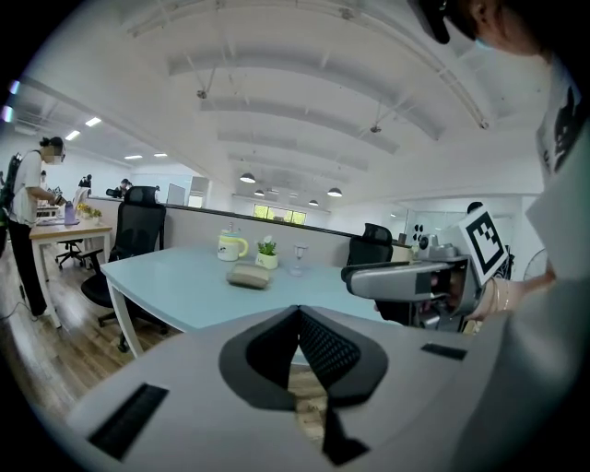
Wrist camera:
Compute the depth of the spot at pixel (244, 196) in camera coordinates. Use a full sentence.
The image puts the spot at pixel (244, 196) at a depth of 603 cm.
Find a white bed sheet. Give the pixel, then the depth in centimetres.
I can't answer that: there isn't a white bed sheet in the photo.
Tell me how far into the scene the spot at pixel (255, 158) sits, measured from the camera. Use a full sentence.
The spot at pixel (255, 158) appears at a camera distance of 482 cm.
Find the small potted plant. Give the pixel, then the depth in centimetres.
(266, 254), 75 cm
